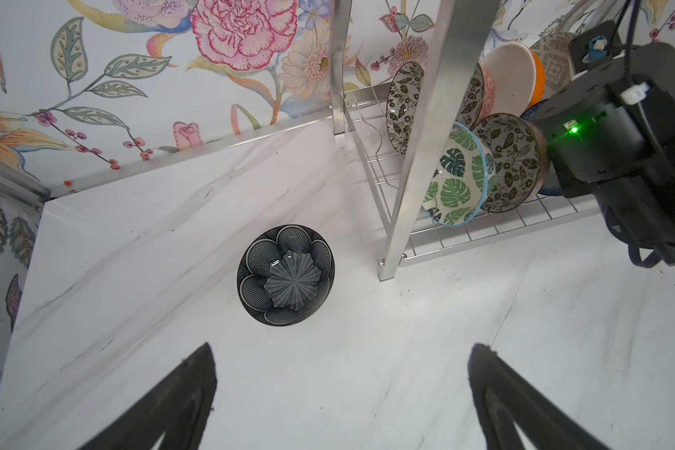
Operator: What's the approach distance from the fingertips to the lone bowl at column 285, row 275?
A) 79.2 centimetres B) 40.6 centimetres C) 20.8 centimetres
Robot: C
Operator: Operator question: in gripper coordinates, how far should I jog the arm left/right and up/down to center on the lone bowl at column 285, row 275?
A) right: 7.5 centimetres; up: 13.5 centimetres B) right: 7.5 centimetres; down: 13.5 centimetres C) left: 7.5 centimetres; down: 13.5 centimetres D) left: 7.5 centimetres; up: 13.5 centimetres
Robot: C
